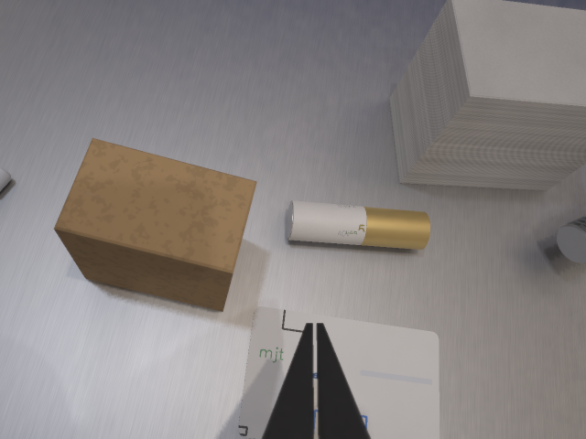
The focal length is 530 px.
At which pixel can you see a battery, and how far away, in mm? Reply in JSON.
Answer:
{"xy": [357, 225], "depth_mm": 239}

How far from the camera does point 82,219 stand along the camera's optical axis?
0.574 feet

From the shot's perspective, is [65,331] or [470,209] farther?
[470,209]

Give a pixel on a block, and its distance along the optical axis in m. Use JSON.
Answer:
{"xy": [493, 98], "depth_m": 0.206}

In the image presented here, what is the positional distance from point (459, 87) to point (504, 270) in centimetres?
10.2

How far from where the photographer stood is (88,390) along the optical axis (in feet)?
0.69

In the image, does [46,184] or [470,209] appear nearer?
[46,184]

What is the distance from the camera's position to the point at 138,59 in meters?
0.27

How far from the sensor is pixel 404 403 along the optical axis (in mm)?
229

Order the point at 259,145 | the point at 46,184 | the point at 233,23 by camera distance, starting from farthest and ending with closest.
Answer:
the point at 233,23 > the point at 259,145 > the point at 46,184

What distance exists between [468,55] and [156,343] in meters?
0.17

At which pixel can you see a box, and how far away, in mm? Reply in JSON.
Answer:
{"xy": [156, 224], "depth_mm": 179}

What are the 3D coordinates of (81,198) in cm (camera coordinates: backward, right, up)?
(-17.7, -7.1, 0.7)

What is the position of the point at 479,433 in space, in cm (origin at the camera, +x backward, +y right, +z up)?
(-23.1, 8.1, -9.4)

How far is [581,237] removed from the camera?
243mm

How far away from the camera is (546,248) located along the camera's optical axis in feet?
0.90

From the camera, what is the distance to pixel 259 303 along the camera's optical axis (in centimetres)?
23.6

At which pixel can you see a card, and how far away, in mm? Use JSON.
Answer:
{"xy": [369, 362], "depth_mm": 233}

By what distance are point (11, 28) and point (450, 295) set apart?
255 millimetres

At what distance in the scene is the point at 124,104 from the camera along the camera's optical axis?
0.26 meters

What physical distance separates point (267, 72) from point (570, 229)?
0.17m
